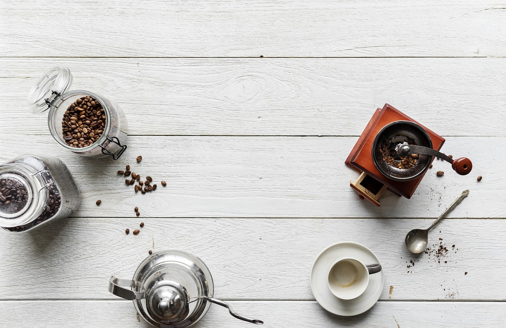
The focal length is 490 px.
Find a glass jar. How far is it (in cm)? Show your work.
Position in the image: (63, 101)
Endpoints: (36, 83), (124, 150)
Span in pixels = sqrt((124 - 36)^2 + (150 - 83)^2) = 111 px
True span ≈ 16.5 cm
Depth = focal length * true span / span in pixels = 490 * 16.5 / 111 = 72.8 cm
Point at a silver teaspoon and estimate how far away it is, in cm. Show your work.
Position in the image: (422, 235)
Endpoints: (408, 249), (468, 190)
Span in pixels = sqrt((468 - 408)^2 + (249 - 190)^2) = 84 px
True span ≈ 13.4 cm
Depth = focal length * true span / span in pixels = 490 * 13.4 / 84 = 78.2 cm
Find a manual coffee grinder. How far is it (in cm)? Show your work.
Position in the image: (396, 155)
Endpoints: (348, 164), (470, 160)
Span in pixels = sqrt((470 - 348)^2 + (164 - 160)^2) = 122 px
True span ≈ 18.2 cm
Depth = focal length * true span / span in pixels = 490 * 18.2 / 122 = 73.1 cm
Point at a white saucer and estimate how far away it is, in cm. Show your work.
Position in the image: (323, 275)
Endpoints: (333, 244), (357, 314)
Span in pixels = sqrt((357 - 333)^2 + (314 - 244)^2) = 74 px
True span ≈ 11.6 cm
Depth = focal length * true span / span in pixels = 490 * 11.6 / 74 = 76.8 cm
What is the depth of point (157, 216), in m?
0.786
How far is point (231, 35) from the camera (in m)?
0.798
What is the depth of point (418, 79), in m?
0.796
